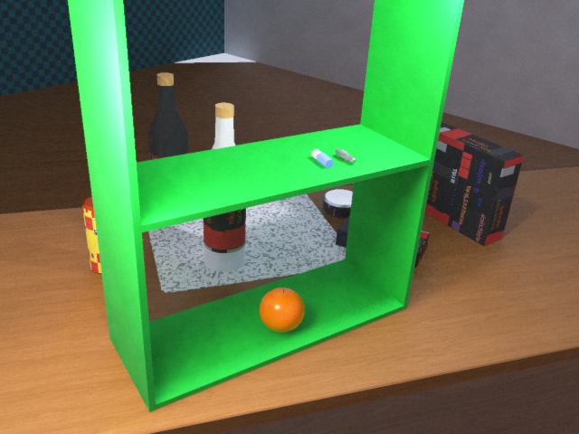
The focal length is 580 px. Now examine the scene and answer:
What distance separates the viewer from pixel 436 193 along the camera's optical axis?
126.5cm

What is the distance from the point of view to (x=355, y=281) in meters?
1.04

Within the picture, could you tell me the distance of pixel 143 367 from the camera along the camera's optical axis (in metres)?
0.74

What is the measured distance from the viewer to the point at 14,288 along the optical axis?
0.99m

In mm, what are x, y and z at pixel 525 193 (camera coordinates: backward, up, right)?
(-1430, 58, 591)

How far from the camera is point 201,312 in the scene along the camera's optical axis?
0.94m

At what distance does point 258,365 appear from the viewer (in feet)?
2.77

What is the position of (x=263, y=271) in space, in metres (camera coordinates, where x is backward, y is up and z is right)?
(-1.066, -0.101, -0.047)

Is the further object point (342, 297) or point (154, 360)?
point (342, 297)

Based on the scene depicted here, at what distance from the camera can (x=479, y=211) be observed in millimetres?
1179

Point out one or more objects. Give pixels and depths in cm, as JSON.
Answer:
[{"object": "plug", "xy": [322, 158], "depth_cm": 80.3}, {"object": "box", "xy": [472, 184], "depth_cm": 117.6}, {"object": "can", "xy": [337, 203], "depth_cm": 125.0}]

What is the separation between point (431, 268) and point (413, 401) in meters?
0.89

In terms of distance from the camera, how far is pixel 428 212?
1.30m

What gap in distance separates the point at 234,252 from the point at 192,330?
19.2cm

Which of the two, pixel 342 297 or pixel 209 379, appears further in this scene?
pixel 342 297

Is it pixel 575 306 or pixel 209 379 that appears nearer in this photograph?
pixel 209 379

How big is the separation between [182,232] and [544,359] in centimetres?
70.5

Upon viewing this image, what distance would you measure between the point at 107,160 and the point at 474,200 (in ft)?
2.58
